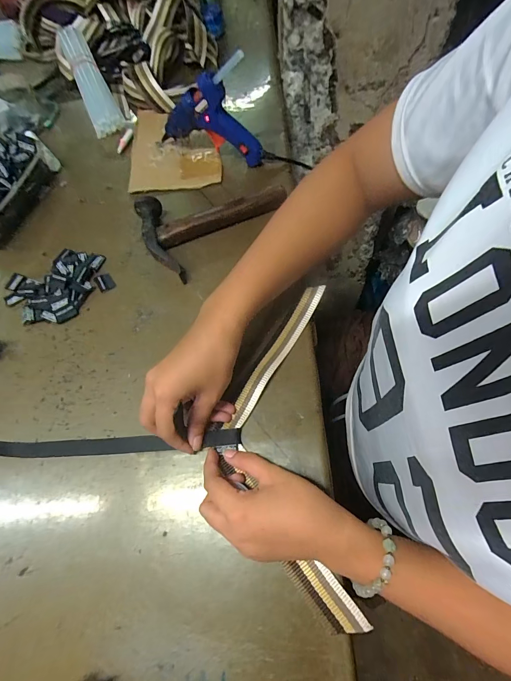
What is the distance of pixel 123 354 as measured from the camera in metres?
0.372

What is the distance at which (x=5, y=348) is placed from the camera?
1.285 feet

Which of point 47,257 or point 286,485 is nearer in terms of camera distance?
point 286,485

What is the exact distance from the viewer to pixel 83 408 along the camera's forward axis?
347mm

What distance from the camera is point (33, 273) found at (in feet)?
1.465

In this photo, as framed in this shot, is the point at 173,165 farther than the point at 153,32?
No

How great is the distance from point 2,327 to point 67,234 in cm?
14.7

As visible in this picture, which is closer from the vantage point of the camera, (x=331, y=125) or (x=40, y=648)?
(x=40, y=648)

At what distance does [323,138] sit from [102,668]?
700 millimetres

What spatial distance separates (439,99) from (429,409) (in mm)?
210

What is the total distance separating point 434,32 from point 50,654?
77.5cm

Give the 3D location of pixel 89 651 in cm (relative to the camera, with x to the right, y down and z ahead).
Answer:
(-13.7, 26.0, 24.4)

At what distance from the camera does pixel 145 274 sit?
42.1 cm

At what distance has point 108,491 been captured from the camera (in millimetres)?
304

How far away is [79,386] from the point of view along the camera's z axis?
360mm

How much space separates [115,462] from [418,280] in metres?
0.313

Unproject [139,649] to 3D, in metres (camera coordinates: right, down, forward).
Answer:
(-0.096, 0.259, 0.241)

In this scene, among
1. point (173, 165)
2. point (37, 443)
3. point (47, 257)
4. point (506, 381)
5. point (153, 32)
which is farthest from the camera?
point (153, 32)

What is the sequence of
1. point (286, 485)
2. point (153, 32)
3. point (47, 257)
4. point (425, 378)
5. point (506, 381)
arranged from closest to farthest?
point (506, 381) < point (425, 378) < point (286, 485) < point (47, 257) < point (153, 32)

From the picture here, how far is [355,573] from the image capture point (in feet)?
0.714

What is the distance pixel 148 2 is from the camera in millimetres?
623

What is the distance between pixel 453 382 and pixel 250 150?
1.348 feet

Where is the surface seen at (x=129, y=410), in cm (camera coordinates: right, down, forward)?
(-13.0, 7.9, 34.0)
